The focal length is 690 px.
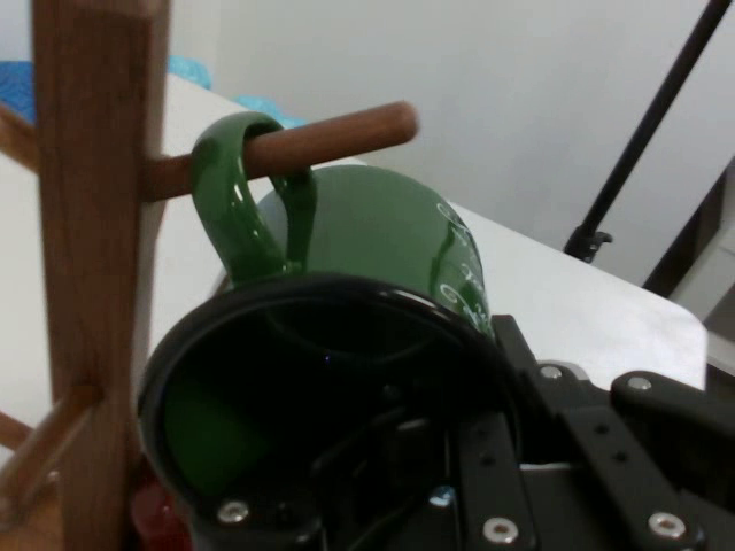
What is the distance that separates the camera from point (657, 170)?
0.935 meters

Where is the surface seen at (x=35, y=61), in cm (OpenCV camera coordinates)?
(-6.6, -4.2, 13.9)

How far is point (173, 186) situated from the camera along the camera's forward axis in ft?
0.528

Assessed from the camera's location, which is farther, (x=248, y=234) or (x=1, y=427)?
(x=1, y=427)

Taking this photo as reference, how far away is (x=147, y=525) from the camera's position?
0.236 m

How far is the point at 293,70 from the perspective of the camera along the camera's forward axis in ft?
3.417

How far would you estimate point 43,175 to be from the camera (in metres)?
0.154

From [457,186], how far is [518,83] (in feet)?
0.631

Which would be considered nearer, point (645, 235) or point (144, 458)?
point (144, 458)

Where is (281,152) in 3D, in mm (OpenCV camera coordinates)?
(-20, -28, 157)

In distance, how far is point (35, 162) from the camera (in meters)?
0.156

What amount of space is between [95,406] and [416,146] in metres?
0.902

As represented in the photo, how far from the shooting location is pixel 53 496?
35.6cm

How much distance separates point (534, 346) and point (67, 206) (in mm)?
436

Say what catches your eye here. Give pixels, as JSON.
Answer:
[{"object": "green mug", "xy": [379, 241]}]

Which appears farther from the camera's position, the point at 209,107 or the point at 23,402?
the point at 209,107

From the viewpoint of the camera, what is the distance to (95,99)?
142mm

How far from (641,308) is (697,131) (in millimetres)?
394
